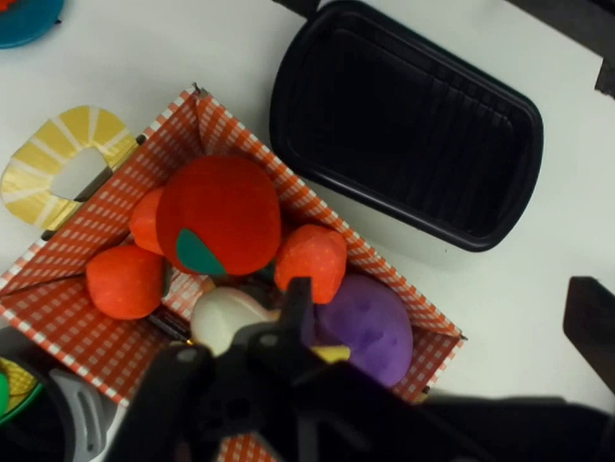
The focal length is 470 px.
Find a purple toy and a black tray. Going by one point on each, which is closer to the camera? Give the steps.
Purple toy: pixel (376, 333), depth ≈ 32.1 cm
Black tray: pixel (409, 128), depth ≈ 43.5 cm
Depths: 32.1 < 43.5
Closer: purple toy
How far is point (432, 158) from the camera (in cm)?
44.2
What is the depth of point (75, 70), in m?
0.364
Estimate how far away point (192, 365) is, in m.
0.104
